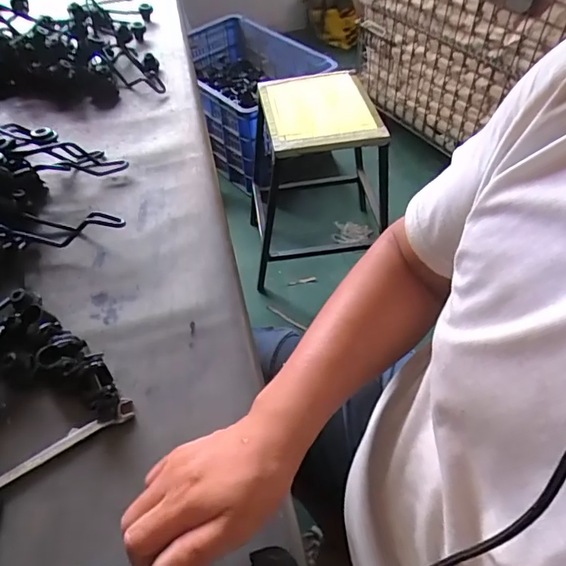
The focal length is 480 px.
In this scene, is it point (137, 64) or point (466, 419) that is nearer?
point (466, 419)

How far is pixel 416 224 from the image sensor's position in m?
0.407

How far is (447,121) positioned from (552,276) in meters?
1.478

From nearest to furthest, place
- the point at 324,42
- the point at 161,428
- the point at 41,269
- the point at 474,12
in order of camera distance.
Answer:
the point at 161,428
the point at 41,269
the point at 474,12
the point at 324,42

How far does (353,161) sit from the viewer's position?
163.0cm

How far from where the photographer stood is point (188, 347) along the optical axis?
542 mm

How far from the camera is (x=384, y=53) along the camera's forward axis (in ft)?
5.453

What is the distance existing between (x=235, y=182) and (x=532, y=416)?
1570mm

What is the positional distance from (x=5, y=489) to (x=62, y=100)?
675 millimetres

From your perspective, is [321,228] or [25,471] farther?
[321,228]

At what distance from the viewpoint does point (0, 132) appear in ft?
2.328

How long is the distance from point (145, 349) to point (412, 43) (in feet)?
4.670

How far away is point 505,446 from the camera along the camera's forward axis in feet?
0.948

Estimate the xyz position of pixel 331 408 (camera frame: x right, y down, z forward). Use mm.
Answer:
(38, 100, 399)

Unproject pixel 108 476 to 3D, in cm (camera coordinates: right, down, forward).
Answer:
(-16.2, 17.8, 45.8)

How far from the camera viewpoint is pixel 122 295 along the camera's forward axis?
0.584 meters

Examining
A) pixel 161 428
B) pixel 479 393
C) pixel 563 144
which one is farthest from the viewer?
pixel 161 428

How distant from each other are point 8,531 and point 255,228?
130.9 cm

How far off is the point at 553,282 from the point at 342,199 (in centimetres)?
140.9

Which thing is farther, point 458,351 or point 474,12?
point 474,12

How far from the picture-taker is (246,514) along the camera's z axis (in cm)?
33.7

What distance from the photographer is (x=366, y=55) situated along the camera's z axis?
1.783 meters

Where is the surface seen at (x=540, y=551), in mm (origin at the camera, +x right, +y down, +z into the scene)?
(138, 144, 277)
